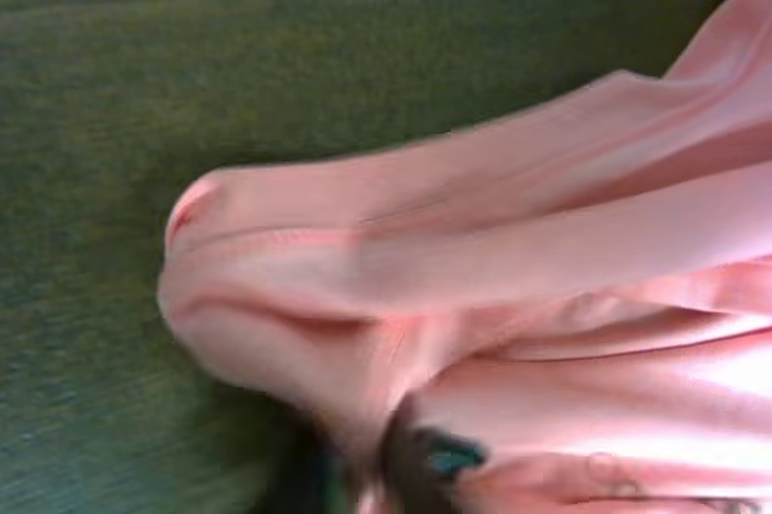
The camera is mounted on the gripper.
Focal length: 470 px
Seen from the wrist camera, the pink cloth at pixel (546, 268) sits off the gripper axis vertically, at 2.0 cm up.
Relative to the gripper, the pink cloth is on the right.
The along-axis distance from the fingertips to the pink cloth works out to 2.9 cm.
